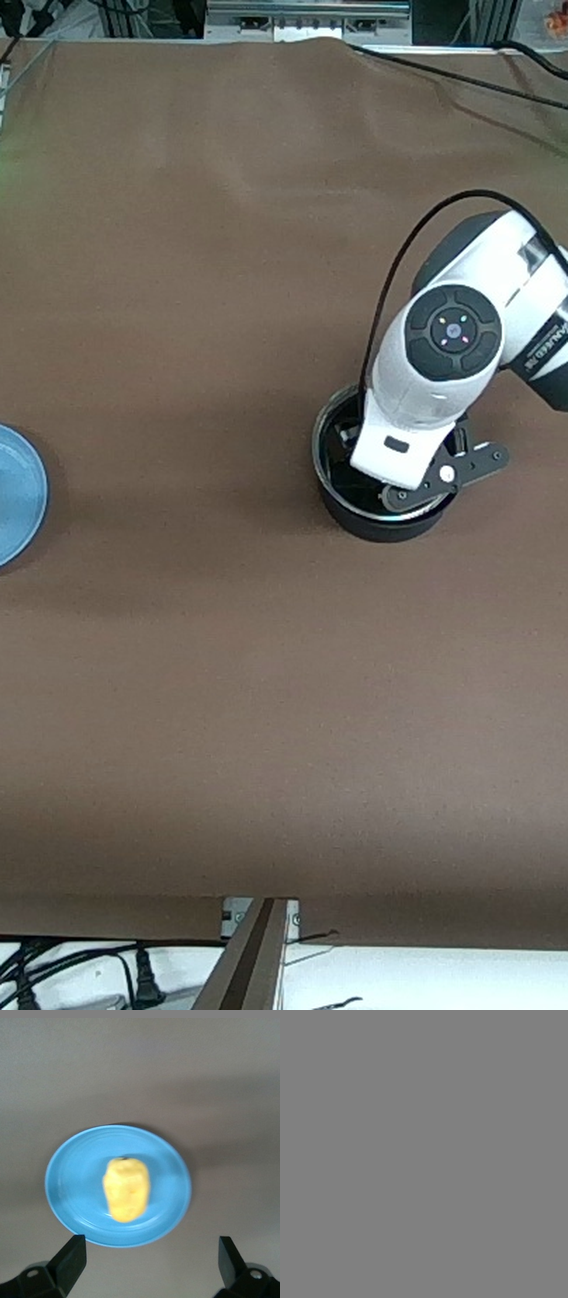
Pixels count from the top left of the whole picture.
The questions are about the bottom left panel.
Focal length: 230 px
Is the blue plate near (69, 1164) within a radius of 100 mm around the gripper fingertips? Answer yes or no.
Answer: no
Should the jaws be shifted right to match up with the potato near (126, 1189)? Answer yes or no.
Answer: no
Would the hand remain short of the potato near (126, 1189) following a 150 mm forward move along its axis? Answer yes or no.
Answer: no
